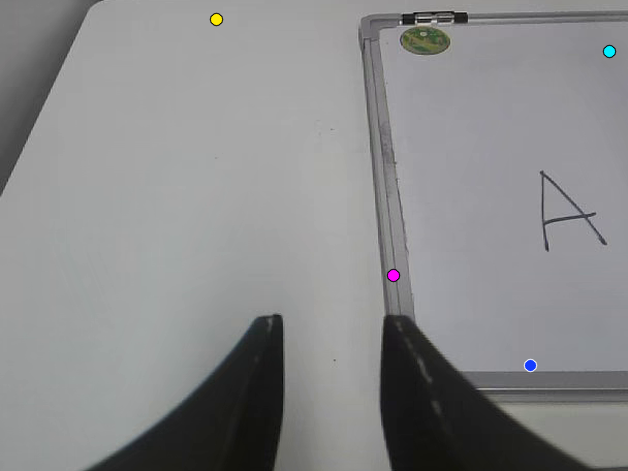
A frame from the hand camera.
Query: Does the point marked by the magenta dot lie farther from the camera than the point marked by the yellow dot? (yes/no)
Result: No.
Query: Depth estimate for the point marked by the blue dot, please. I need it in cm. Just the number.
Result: 35.3
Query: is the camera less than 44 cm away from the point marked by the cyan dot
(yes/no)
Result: No.
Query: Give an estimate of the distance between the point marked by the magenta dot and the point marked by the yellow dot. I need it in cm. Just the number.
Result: 42.6
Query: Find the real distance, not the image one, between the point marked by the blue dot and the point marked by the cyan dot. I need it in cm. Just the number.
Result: 40.0
